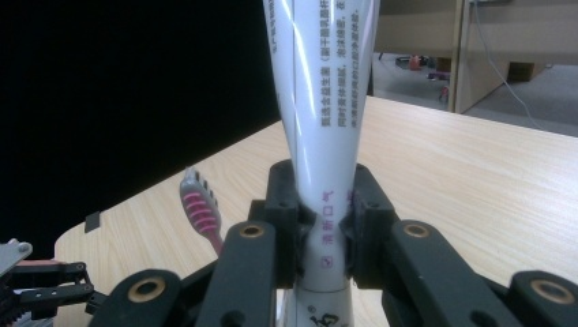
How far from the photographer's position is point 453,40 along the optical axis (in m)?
1.519

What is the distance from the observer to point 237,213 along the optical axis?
1.275 ft

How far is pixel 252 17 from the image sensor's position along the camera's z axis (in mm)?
582

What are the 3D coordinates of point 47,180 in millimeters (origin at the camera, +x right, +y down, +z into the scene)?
(-395, 28, 481)

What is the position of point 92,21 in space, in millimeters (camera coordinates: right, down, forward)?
(-300, -217, 448)

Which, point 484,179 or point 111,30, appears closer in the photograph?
point 484,179

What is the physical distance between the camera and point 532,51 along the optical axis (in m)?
1.313

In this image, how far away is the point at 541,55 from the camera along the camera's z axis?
1.292 m

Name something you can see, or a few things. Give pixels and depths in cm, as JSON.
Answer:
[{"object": "tube", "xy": [321, 136], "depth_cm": 8.0}]

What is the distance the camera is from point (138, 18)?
48.0 cm

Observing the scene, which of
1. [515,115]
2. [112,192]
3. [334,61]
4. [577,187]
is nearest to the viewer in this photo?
[334,61]

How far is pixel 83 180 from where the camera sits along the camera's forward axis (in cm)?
50.9

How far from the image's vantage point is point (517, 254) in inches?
10.21

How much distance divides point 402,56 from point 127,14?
2565 mm

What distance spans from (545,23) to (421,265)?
168.6 centimetres

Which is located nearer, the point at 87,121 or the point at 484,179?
the point at 484,179

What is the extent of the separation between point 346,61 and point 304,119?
0.72 inches

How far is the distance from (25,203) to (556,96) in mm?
2235
